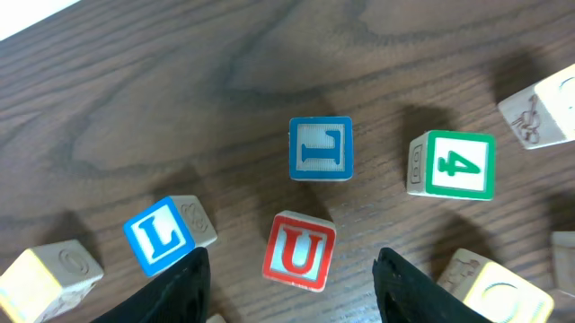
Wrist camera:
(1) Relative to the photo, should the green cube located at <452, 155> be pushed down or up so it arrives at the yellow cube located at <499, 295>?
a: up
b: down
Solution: b
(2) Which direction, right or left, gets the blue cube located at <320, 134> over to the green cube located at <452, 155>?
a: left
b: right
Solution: b
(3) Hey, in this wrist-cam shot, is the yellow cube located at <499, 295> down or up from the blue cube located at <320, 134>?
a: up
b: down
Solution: b
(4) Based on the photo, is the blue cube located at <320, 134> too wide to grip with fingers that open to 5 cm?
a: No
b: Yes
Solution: a
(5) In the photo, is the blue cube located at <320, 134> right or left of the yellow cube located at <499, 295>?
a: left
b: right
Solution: a
